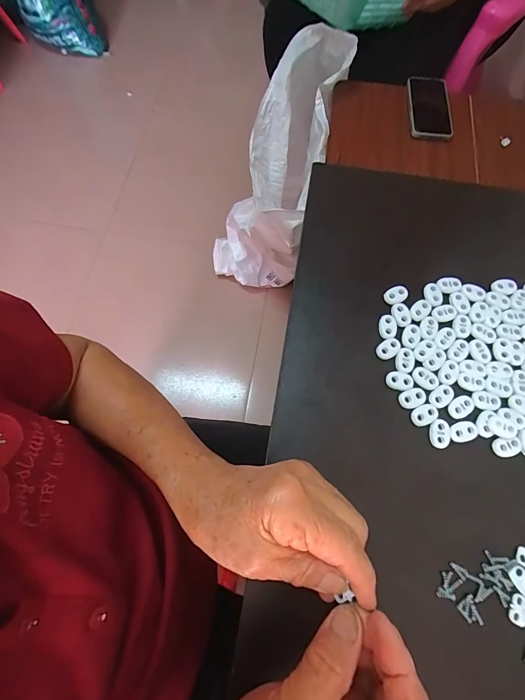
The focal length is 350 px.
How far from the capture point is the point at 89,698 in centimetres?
21.7

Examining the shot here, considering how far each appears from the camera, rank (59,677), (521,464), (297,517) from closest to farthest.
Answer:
(297,517) < (59,677) < (521,464)

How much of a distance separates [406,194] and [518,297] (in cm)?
14.4

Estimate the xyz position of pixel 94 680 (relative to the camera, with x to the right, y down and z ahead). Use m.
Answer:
(-0.101, 0.200, 0.222)

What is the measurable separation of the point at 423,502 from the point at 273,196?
0.723 metres

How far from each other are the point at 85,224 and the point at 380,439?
1.492m

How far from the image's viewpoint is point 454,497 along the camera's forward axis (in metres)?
0.270

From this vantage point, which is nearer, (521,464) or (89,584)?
(89,584)

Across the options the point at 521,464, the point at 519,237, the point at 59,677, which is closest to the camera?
the point at 59,677

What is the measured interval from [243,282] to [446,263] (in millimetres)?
857

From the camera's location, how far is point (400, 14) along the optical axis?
70.1 cm

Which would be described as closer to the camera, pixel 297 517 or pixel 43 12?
pixel 297 517

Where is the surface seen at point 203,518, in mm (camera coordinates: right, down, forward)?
(-33, 94, 201)

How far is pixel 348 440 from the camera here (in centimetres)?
29.0

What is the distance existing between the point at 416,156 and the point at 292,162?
0.318m

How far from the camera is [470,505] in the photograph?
0.268 metres

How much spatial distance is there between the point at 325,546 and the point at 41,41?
8.247ft

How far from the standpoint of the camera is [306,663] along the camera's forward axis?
0.597ft

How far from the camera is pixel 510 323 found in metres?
0.308

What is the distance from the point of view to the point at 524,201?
0.360 metres

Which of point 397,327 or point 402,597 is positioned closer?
point 402,597

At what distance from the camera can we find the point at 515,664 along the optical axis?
236mm

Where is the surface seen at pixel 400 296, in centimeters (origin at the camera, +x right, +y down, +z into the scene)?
(12.7, -5.0, 31.6)
